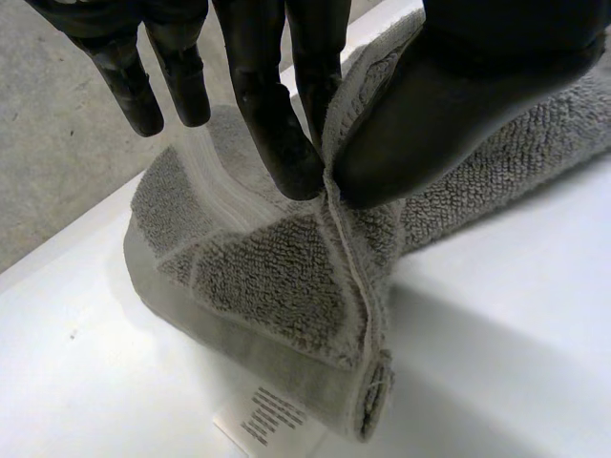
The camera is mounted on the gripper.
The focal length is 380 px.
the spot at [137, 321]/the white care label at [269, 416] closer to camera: The white care label at [269, 416]
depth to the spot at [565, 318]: 0.113 meters
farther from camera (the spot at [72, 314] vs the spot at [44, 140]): The spot at [44, 140]
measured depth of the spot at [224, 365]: 0.163 meters
